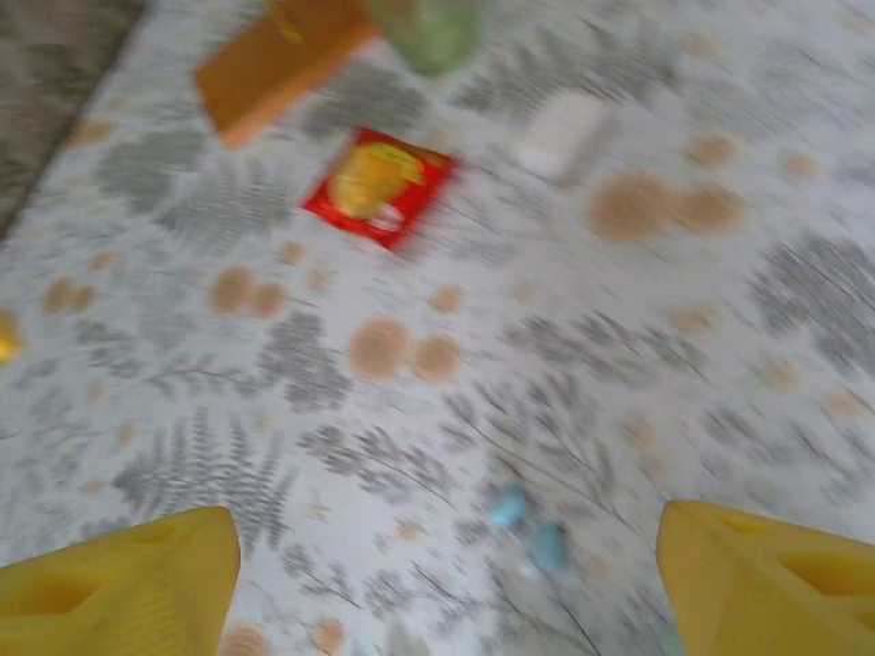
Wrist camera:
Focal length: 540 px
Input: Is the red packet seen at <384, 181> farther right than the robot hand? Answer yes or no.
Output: no
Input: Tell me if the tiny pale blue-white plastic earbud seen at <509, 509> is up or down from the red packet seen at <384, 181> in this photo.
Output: down
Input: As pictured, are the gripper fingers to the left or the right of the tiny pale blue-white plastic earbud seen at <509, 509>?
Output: left
